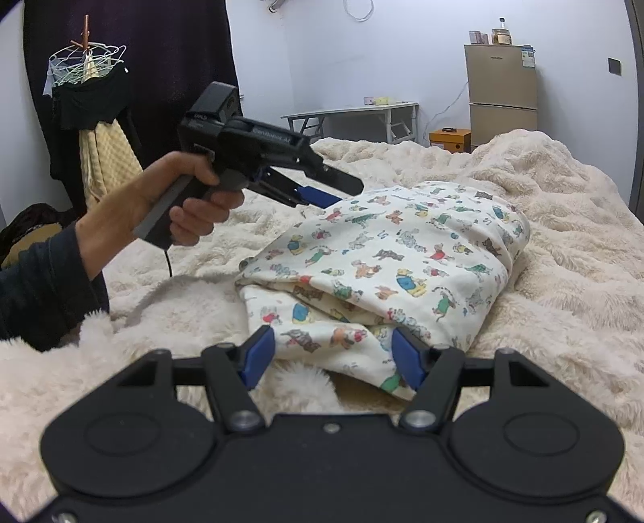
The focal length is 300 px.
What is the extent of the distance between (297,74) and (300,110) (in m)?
0.38

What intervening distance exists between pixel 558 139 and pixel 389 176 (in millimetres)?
1449

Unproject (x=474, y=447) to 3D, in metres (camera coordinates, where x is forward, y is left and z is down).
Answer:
(0.046, -0.028, 0.037)

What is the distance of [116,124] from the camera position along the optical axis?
43.66 inches

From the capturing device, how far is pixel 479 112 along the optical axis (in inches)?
52.67

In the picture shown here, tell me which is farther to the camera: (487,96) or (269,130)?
(487,96)

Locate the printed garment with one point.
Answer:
(403, 258)

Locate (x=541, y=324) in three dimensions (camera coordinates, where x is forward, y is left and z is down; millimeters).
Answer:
(201, -173, 50)

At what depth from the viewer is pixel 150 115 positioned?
1.49 metres

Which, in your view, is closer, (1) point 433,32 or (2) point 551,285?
(2) point 551,285

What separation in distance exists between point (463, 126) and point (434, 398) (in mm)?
2185

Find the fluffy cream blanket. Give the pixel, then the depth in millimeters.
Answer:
(564, 241), 314 millimeters

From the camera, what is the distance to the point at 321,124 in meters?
2.44

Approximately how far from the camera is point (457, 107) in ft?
5.77

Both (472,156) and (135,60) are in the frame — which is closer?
(472,156)

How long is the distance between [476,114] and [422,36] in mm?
879

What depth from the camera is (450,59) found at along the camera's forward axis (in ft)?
5.26

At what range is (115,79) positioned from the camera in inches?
40.89

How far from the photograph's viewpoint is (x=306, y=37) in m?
2.22
